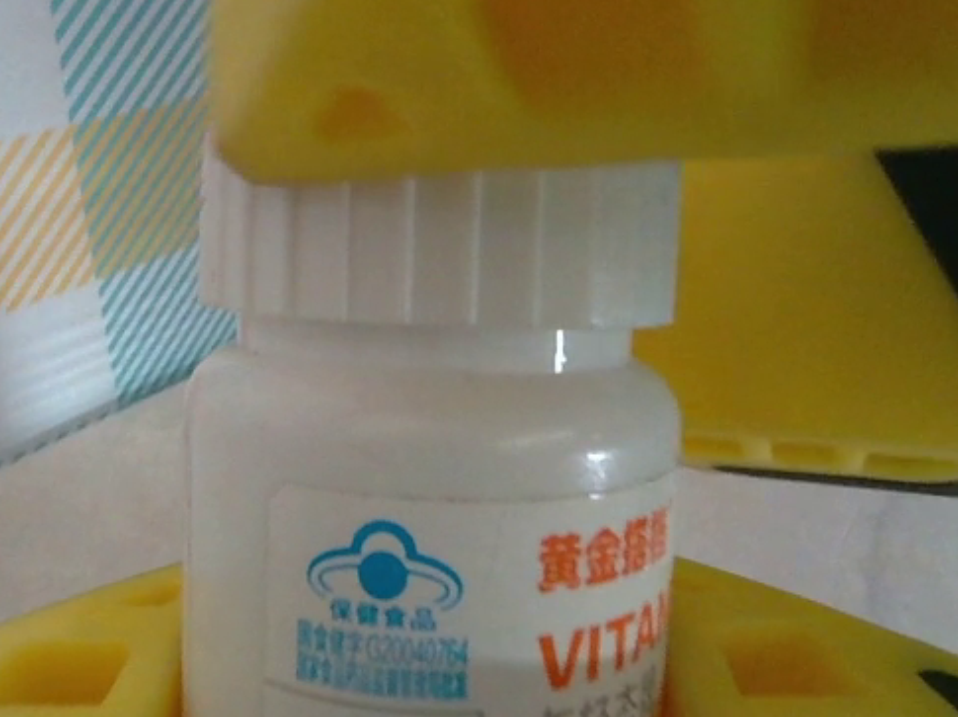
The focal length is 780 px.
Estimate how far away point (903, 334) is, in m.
0.09
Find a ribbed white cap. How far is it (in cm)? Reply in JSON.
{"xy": [520, 247], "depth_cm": 5.4}
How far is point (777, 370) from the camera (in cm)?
9.4
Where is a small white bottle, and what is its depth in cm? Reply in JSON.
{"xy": [437, 445], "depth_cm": 5.2}
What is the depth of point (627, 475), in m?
0.06
